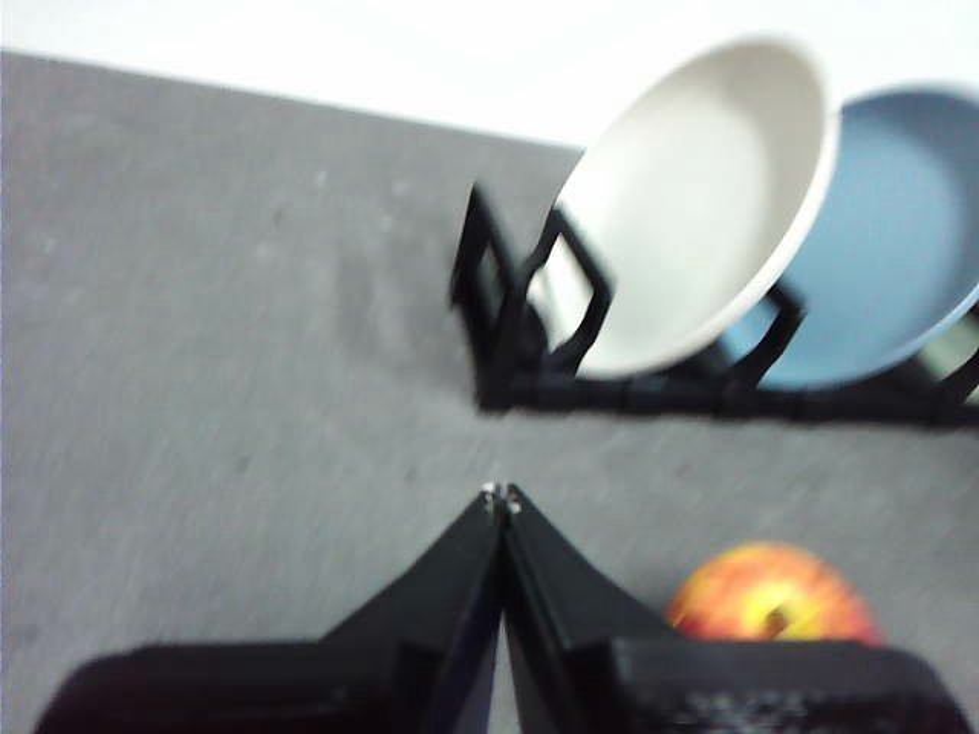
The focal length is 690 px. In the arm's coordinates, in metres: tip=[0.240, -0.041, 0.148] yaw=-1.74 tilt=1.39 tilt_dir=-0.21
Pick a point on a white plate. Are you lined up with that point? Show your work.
White plate: pixel (696, 216)
Spot straight below the gripper: below the picture
Gap right in the picture ≈ 0.120 m
Gap up in the picture ≈ 0.293 m
Picture right, in the arm's axes = (cos(yaw), sin(yaw)) = (cos(-1.74), sin(-1.74)) = (-0.168, -0.986)
Picture up, in the arm's axes = (-sin(yaw), cos(yaw)) = (0.986, -0.168)
Move = gap right × picture right + gap up × picture up = 0.120 × (-0.168, -0.986) + 0.293 × (0.986, -0.168) = (0.269, -0.168) m
New position = tip + move = (0.240, -0.041) + (0.269, -0.168) = (0.509, -0.209) m
Distance to move = √(0.269² + (-0.168)²) = 0.317 m
Lined up (within 0.02 m)? 0.317 ≥ 0.02, so no
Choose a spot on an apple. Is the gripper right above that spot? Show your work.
Apple: pixel (770, 594)
Spot straight below the gripper: below the picture
Gap right in the picture ≈ 0.109 m
Gap up in the picture ≈ 0.062 m
Picture right, in the arm's axes = (cos(yaw), sin(yaw)) = (cos(-1.74), sin(-1.74)) = (-0.168, -0.986)
Picture up, in the arm's axes = (-sin(yaw), cos(yaw)) = (0.986, -0.168)
Move = gap right × picture right + gap up × picture up = 0.109 × (-0.168, -0.986) + 0.062 × (0.986, -0.168) = (0.043, -0.118) m
New position = tip + move = (0.240, -0.041) + (0.043, -0.118) = (0.283, -0.159) m
Distance to move = √(0.043² + (-0.118)²) = 0.126 m
Lined up (within 0.02 m)? 0.126 ≥ 0.02, so no
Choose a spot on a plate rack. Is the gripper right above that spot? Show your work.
Plate rack: pixel (660, 392)
Spot straight below the gripper: below the picture
Gap right in the picture ≈ 0.117 m
Gap up in the picture ≈ 0.233 m
Picture right, in the arm's axes = (cos(yaw), sin(yaw)) = (cos(-1.74), sin(-1.74)) = (-0.168, -0.986)
Picture up, in the arm's axes = (-sin(yaw), cos(yaw)) = (0.986, -0.168)
Move = gap right × picture right + gap up × picture up = 0.117 × (-0.168, -0.986) + 0.233 × (0.986, -0.168) = (0.210, -0.155) m
New position = tip + move = (0.240, -0.041) + (0.210, -0.155) = (0.450, -0.196) m
Distance to move = √(0.210² + (-0.155)²) = 0.261 m
Lined up (within 0.02 m)? 0.261 ≥ 0.02, so no
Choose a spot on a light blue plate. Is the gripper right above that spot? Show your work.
Light blue plate: pixel (901, 231)
Spot straight below the gripper: below the picture
Gap right in the picture ≈ 0.243 m
Gap up in the picture ≈ 0.297 m
Picture right, in the arm's axes = (cos(yaw), sin(yaw)) = (cos(-1.74), sin(-1.74)) = (-0.168, -0.986)
Picture up, in the arm's axes = (-sin(yaw), cos(yaw)) = (0.986, -0.168)
Move = gap right × picture right + gap up × picture up = 0.243 × (-0.168, -0.986) + 0.297 × (0.986, -0.168) = (0.252, -0.289) m
New position = tip + move = (0.240, -0.041) + (0.252, -0.289) = (0.492, -0.330) m
Distance to move = √(0.252² + (-0.289)²) = 0.383 m
Lined up (within 0.02 m)? 0.383 ≥ 0.02, so no
